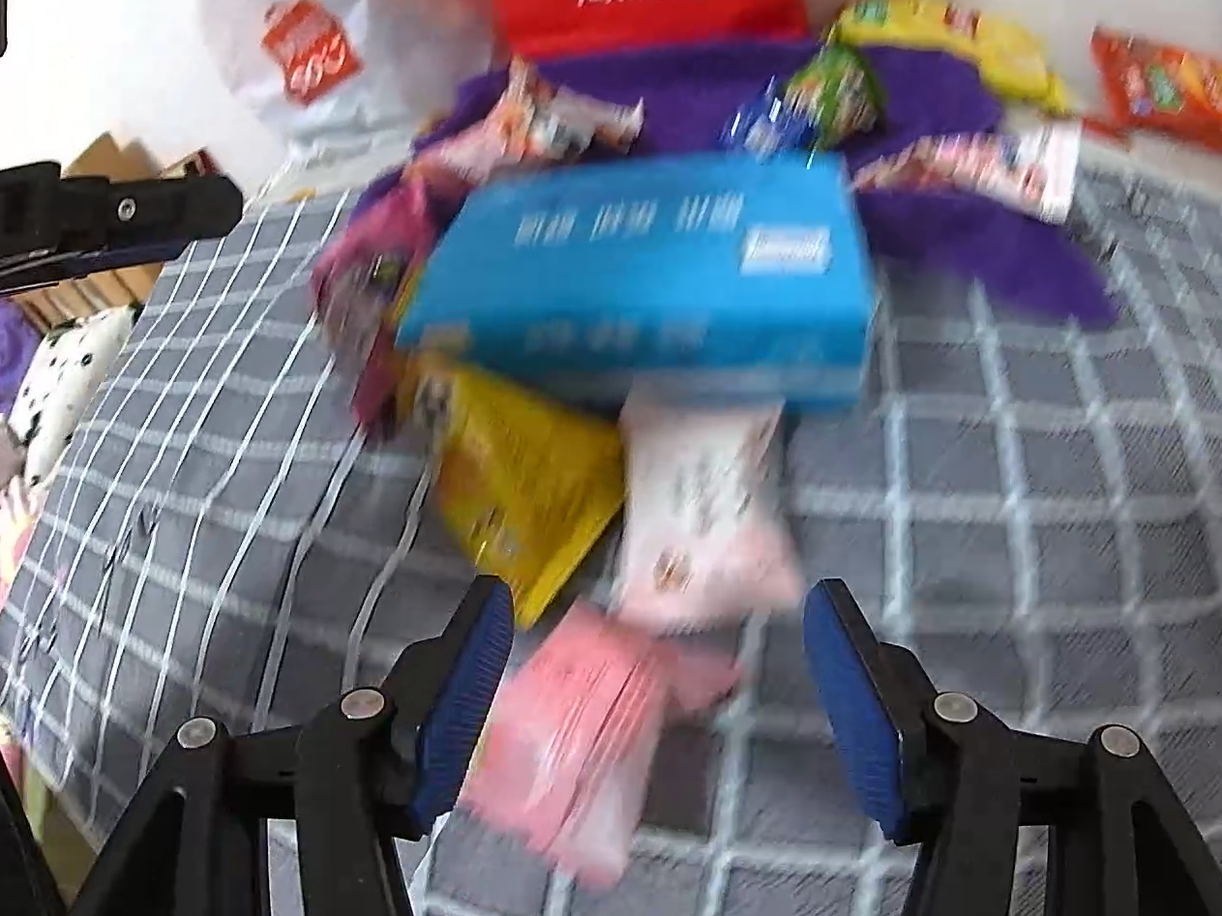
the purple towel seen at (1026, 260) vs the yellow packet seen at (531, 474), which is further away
the purple towel
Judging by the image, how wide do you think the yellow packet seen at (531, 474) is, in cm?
7.3 cm
